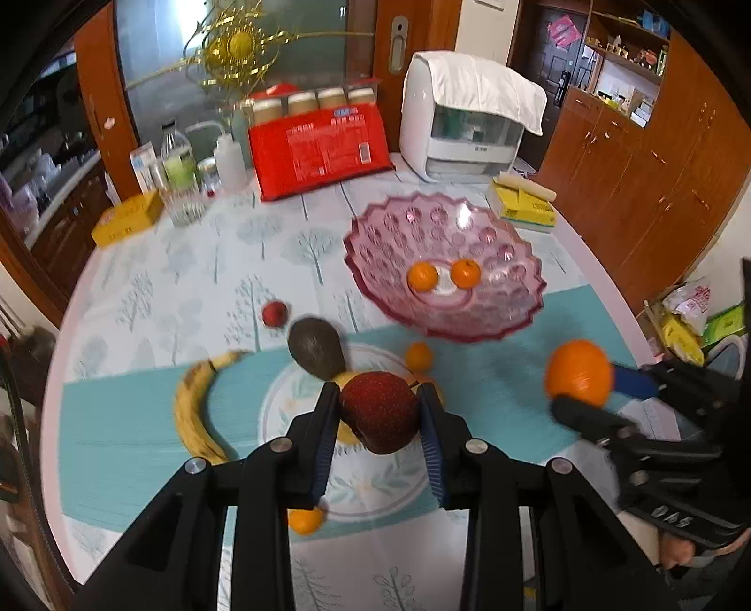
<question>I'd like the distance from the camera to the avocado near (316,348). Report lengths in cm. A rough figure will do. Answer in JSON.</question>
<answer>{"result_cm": 30}</answer>
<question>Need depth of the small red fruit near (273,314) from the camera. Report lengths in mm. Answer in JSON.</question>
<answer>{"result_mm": 340}</answer>
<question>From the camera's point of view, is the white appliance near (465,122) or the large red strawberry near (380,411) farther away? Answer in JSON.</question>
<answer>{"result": "white appliance"}</answer>
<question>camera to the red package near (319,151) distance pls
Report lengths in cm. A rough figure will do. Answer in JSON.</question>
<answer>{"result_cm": 48}</answer>
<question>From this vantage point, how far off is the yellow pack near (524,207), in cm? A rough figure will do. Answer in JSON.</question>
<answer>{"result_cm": 48}</answer>
